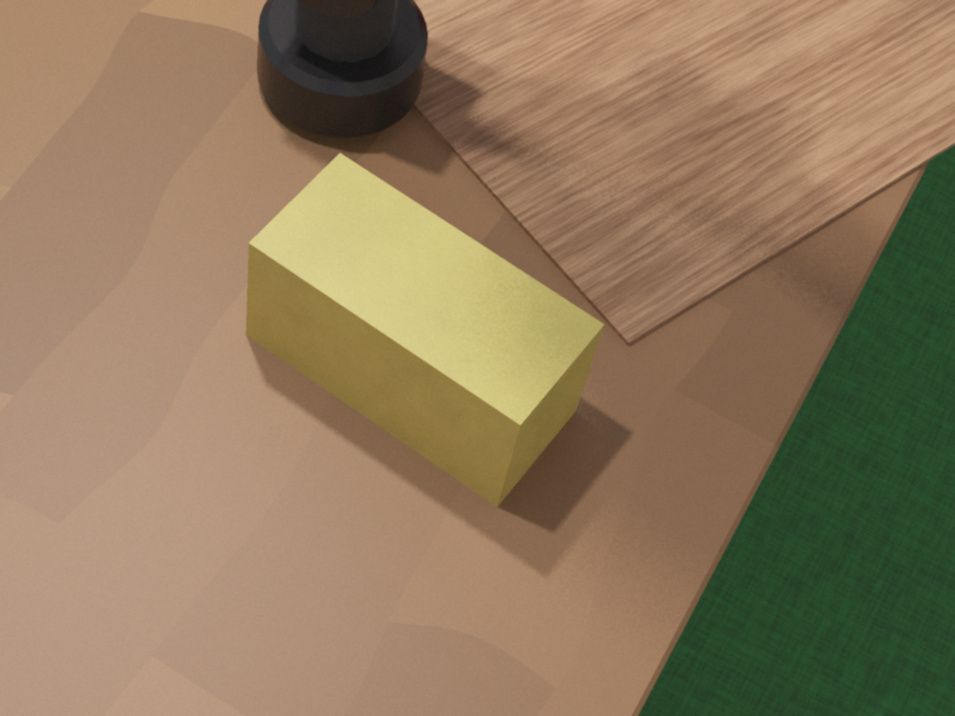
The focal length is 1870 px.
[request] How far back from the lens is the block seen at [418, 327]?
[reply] 680mm
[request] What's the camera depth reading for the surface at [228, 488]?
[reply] 706mm
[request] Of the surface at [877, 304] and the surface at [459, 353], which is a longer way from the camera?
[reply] the surface at [877, 304]
